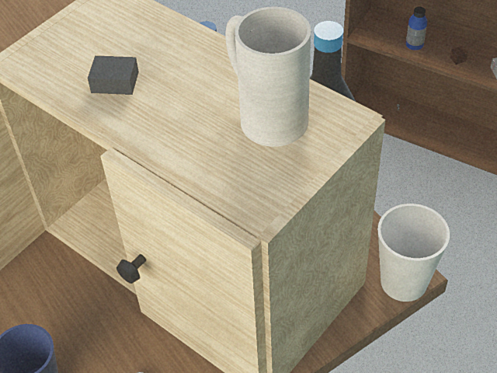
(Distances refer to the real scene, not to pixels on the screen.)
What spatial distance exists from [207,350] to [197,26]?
35.8 centimetres

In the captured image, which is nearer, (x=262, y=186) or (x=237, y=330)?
(x=262, y=186)

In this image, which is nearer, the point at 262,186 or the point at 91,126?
the point at 262,186

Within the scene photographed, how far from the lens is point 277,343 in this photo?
853 mm

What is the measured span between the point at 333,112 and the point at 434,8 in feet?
5.04

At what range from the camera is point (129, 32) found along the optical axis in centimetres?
89.1

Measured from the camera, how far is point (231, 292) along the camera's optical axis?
0.78 m

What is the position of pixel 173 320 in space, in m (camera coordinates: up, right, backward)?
(-0.152, -0.085, -0.938)

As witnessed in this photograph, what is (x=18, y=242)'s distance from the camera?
104.2 cm

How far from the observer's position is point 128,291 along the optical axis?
3.330 ft

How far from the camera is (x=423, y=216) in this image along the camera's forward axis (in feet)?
3.15

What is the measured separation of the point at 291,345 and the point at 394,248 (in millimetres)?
193

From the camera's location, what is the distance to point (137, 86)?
836mm

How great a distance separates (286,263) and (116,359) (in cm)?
29.8

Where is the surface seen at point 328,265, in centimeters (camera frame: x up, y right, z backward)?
(-8.2, 8.3, -86.3)

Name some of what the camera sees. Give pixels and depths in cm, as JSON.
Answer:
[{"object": "mug", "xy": [271, 75], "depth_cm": 70.8}]

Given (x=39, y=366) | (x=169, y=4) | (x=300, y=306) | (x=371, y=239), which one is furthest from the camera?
(x=169, y=4)

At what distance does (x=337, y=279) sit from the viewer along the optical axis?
35.94 inches
